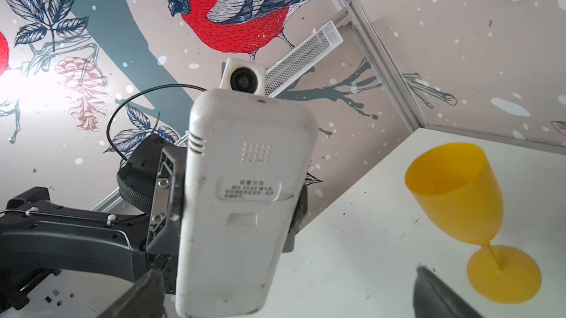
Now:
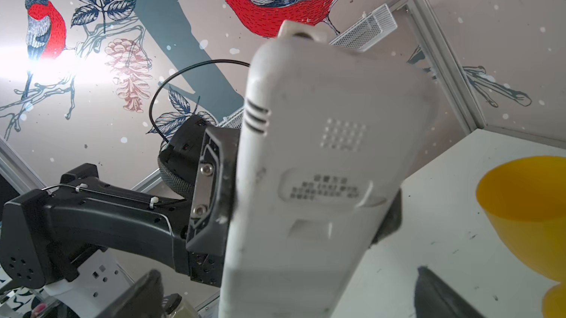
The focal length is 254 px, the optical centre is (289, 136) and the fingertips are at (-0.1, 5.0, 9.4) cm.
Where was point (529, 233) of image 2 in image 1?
[442, 204]
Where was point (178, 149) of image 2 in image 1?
[137, 166]
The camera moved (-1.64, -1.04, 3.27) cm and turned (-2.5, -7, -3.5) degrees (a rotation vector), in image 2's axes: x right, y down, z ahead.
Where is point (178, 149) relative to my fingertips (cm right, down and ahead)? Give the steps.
Match in image 1: (137, 166)
Lens distortion: small, but non-square pixels can throw off triangulation
Estimated depth ≈ 22.3 cm
Right of the camera = (x - centre x) · depth / focal length = (178 - 289) · 22.3 / 254 = -9.7 cm
Down from the camera = (y - centre y) · depth / focal length = (149 - 136) · 22.3 / 254 = 1.1 cm
Offset = (right, down, depth) - fingertips = (-9.7, 1.1, 22.3) - (-0.1, 5.0, 9.4) = (-9.6, -3.9, 12.9) cm
Between the fingers? no
